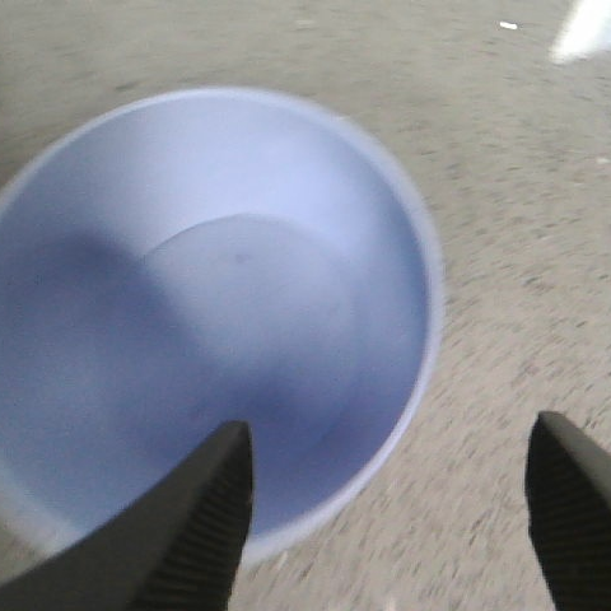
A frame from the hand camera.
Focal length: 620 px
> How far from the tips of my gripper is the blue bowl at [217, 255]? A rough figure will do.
about 0.18 meters
